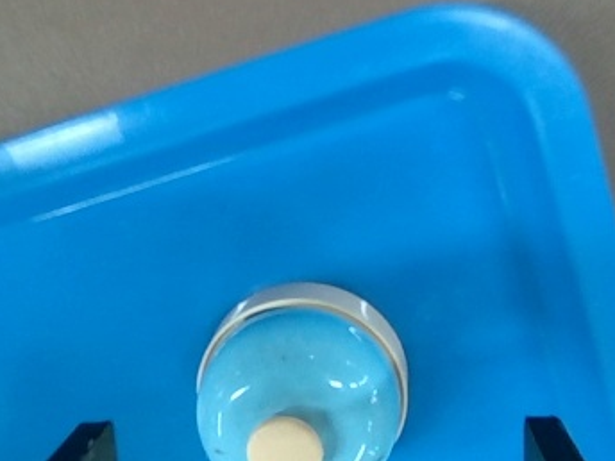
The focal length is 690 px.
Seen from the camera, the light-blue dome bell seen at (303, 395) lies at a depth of 19 centimeters.
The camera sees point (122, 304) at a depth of 23 centimeters.
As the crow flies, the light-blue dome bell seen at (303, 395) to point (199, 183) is 7 centimeters.
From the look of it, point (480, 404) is 22 centimeters from the camera.
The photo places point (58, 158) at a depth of 19 centimeters.
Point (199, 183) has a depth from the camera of 21 centimeters.
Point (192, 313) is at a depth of 22 centimeters.
